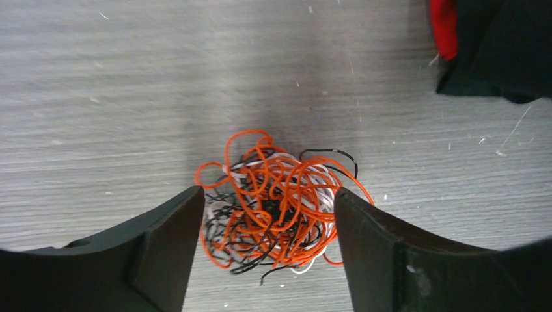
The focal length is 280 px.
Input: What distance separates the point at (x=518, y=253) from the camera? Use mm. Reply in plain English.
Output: The point at (x=518, y=253) lies at roughly 41 mm from the camera.
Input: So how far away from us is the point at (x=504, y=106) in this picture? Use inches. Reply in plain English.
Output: The z-distance from the camera to the point at (x=504, y=106) is 8.5 in.
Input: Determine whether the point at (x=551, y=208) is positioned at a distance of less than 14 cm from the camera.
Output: no
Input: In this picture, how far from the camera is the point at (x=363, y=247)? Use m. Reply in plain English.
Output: Seen from the camera, the point at (x=363, y=247) lies at a depth of 0.103 m.
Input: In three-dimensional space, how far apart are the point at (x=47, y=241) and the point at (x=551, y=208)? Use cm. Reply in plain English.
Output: Going straight from the point at (x=47, y=241) to the point at (x=551, y=208) covers 38.5 cm.
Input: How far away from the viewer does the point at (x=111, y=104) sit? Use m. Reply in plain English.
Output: The z-distance from the camera to the point at (x=111, y=104) is 0.207 m.
